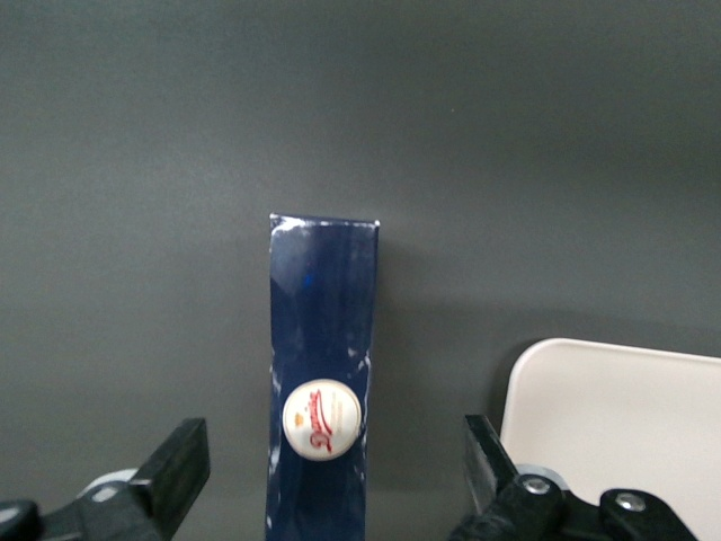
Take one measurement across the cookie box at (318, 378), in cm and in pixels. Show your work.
True size ≈ 4.0 cm
Endpoints: (271, 378), (368, 379)
Size in the image = √((368 − 271)² + (379 − 378)²) = 97 px
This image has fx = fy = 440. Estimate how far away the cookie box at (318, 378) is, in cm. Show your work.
Depth = focal length × true size / size in the image = 440 × 4.0 / 97 = 18.1 cm
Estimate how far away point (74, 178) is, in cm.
26.7
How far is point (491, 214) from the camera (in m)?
0.291
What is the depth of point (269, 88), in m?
0.276
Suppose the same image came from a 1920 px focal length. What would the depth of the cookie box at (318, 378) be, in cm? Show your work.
Depth = focal length × true size / size in the image = 1920 × 4.0 / 97 = 79.2 cm
